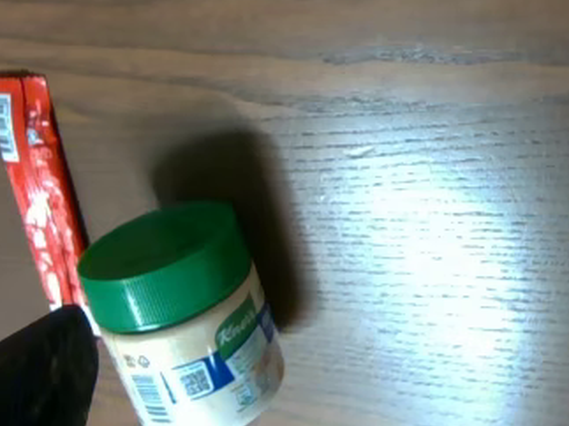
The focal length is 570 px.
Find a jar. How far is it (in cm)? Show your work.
Pixel: (168, 271)
Opposite edges: (109, 355), (262, 297)
Size in pixels = √((262 - 109)² + (355 - 297)²) = 164 px
Actual size ≈ 6.2 cm
Depth = focal length · actual size / size in pixels = 570 · 6.2 / 164 = 21.5 cm
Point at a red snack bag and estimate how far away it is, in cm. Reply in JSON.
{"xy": [18, 101], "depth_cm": 26.8}
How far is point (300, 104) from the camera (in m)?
0.234
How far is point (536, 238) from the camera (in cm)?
22.8
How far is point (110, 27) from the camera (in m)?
0.245
